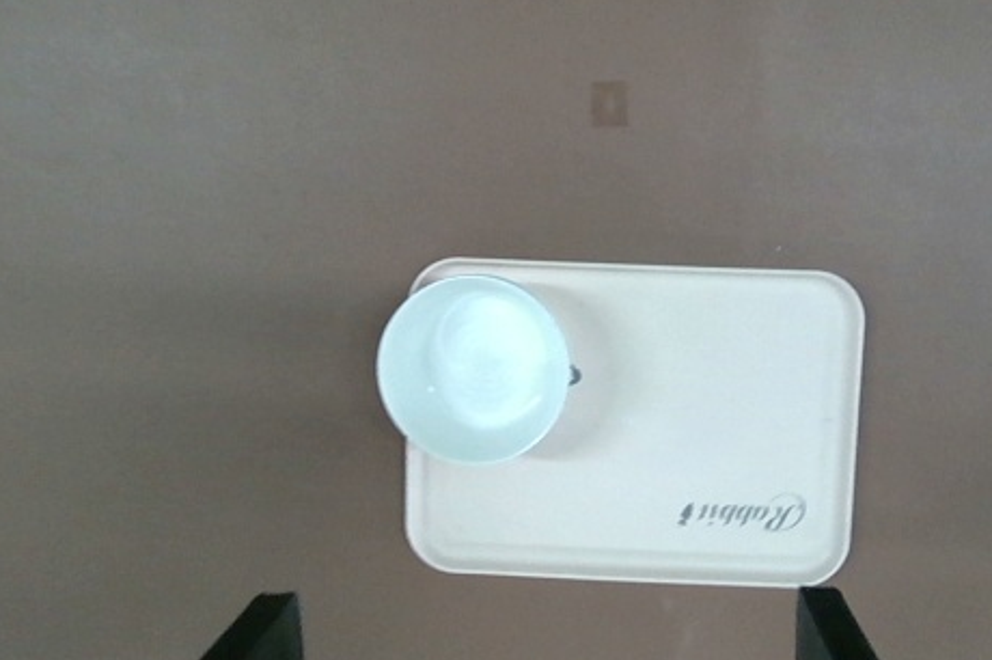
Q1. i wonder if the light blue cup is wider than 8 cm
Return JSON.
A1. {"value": true}

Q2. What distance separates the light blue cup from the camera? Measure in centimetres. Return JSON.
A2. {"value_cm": 55.4}

